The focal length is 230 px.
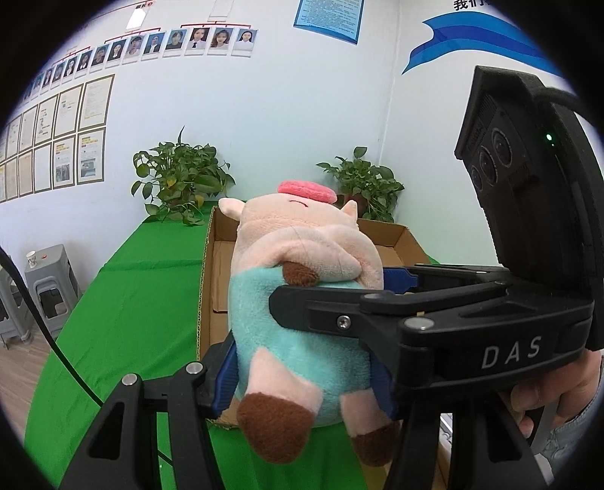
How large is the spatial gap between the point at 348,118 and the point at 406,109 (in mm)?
333

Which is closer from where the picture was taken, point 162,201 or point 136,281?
point 136,281

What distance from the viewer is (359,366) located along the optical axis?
93 mm

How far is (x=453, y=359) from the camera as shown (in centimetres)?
5.1

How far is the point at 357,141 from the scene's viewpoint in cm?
118.4

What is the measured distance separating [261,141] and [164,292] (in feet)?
3.103

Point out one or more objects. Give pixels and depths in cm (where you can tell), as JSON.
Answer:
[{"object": "open cardboard box", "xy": [211, 271]}, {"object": "green table cover", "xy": [132, 301], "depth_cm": 36.8}, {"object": "plush pig", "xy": [277, 344], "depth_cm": 9.5}]

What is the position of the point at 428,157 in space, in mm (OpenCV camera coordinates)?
(576, -477, 889)

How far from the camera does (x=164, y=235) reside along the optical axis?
0.665 metres

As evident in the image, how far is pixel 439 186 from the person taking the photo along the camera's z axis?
0.849 m

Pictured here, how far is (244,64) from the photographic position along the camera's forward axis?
32.86 inches

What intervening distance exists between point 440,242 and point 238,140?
3.536 feet

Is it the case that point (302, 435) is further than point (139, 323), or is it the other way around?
point (139, 323)

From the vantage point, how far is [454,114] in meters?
0.685

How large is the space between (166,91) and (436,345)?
1.368m

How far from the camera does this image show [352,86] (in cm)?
100.8

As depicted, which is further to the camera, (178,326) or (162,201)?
(162,201)

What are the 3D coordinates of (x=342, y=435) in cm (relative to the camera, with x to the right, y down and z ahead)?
(4.8, 22.3, 22.9)
